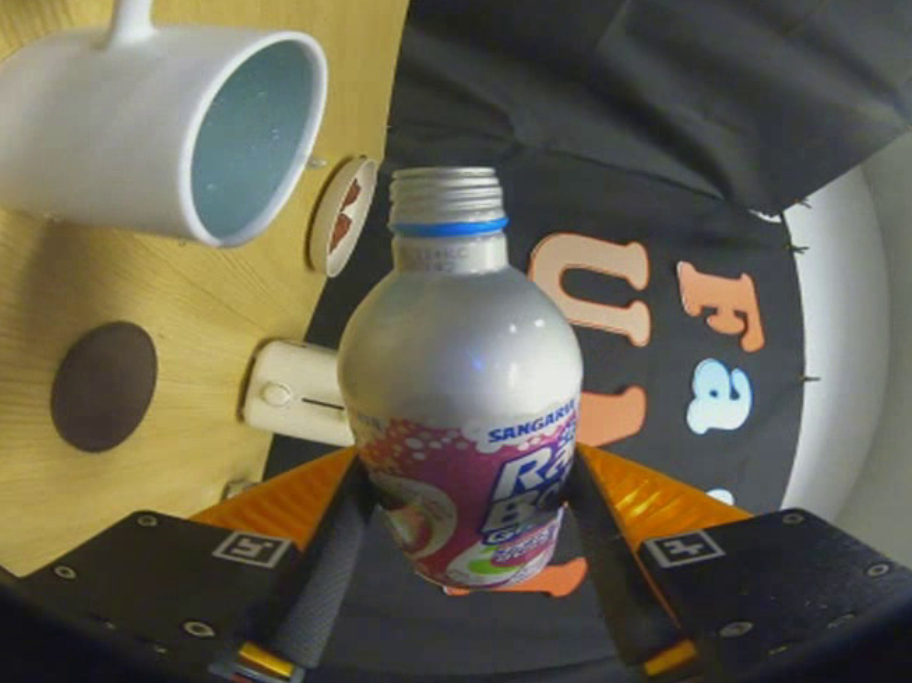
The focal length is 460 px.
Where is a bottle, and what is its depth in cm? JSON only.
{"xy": [462, 359], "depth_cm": 9.6}
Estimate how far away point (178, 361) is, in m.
0.32
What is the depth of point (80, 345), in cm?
18.4
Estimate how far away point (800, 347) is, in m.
1.06
